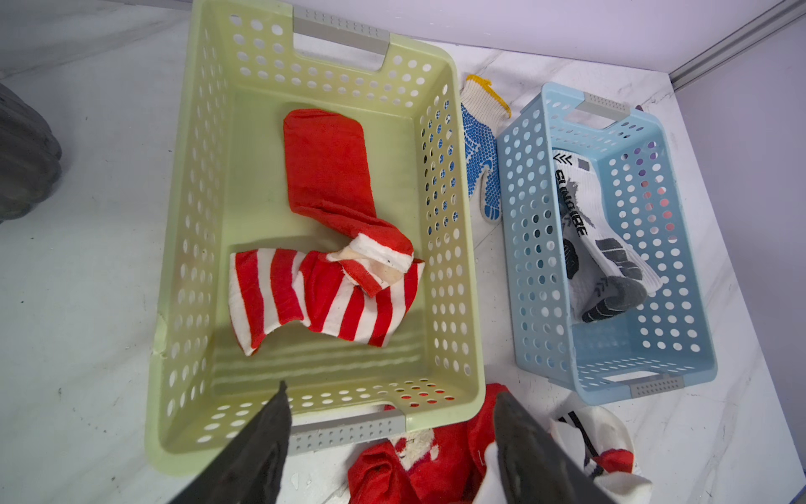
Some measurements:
For the blue basket located at (656, 338) to end up where the red-and-white striped sock located at (286, 286) is, the camera-frame move is 411 mm left, 80 mm up and 142 mm back.
Taking the blue basket located at (656, 338) as reference, the green basket located at (250, 79) appears on the left side in the photo.
The vertical direction in the picture that takes the red-and-white striped sock to the green basket located at (250, 79) is up.
